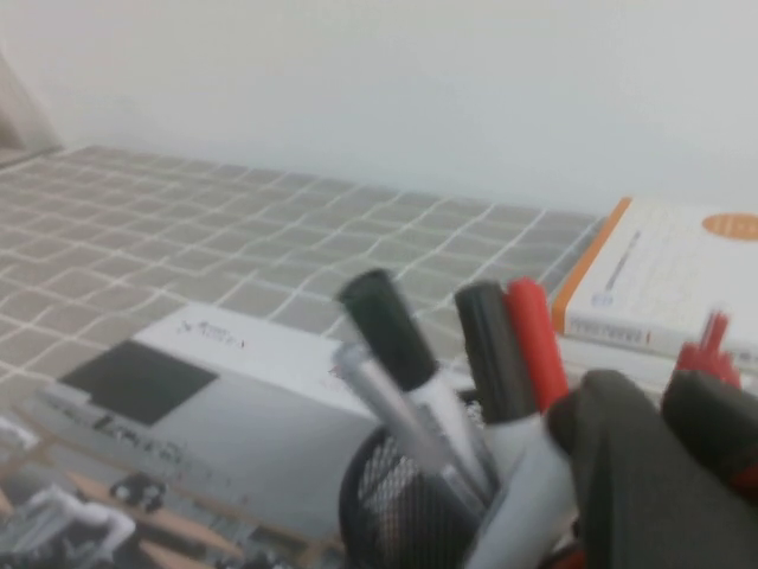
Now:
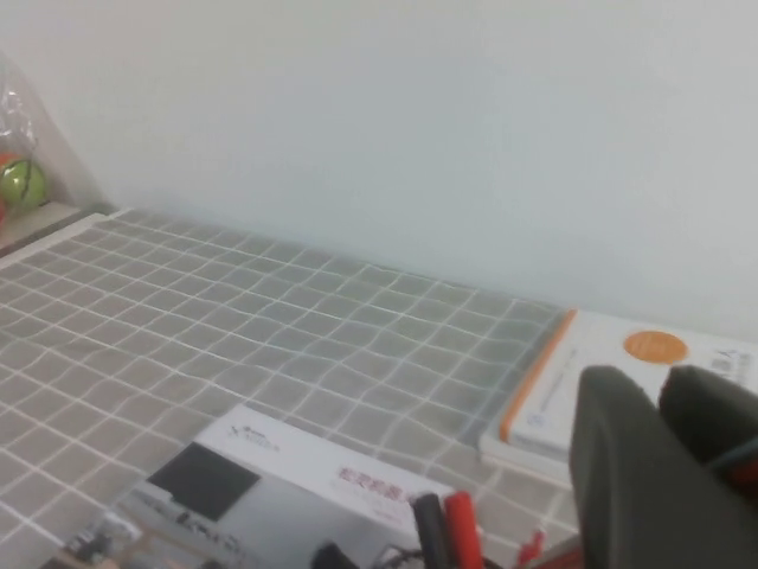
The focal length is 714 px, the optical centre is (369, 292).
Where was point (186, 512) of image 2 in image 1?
[108, 416]
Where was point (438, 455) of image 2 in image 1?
[464, 355]
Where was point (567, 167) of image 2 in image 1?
[616, 20]
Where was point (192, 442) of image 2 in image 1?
[127, 339]
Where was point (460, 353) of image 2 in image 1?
[481, 259]
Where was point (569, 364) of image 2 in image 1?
[634, 245]
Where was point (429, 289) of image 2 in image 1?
[437, 204]
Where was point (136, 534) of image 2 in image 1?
[31, 441]
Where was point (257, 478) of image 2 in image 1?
[213, 377]
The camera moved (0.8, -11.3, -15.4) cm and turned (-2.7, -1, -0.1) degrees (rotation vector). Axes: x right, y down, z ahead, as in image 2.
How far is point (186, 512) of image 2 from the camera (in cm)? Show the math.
Match in image 1: (108, 416)
Lens distortion: small
Without the rotation = (108, 416) rotated by (2.7, 1, 0.1) degrees = (124, 381)
Shift in y = 381 - 512 = -131 px
Pixels from centre = 381 - 292 = 89 px
Depth = (focal length * move down - pixels from centre * move ahead) / shift = (714 * (-11.3) - 89 * (-15.4)) / (-131) = (-8068.2 - (-1370.6)) / (-131) = -6697.6 / (-131) = 51.1 cm
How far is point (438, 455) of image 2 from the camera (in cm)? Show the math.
Match in image 1: (464, 355)
Lens distortion: small
Without the rotation = (464, 355) rotated by (2.7, 1, 0.1) degrees = (476, 321)
Shift in y = 321 - 455 = -134 px
Pixels from centre = 321 - 292 = 29 px
Depth = (focal length * move down - pixels from centre * move ahead) / shift = (714 * (-11.3) - 29 * (-15.4)) / (-134) = (-8068.2 - (-446.6)) / (-134) = -7621.6 / (-134) = 56.9 cm
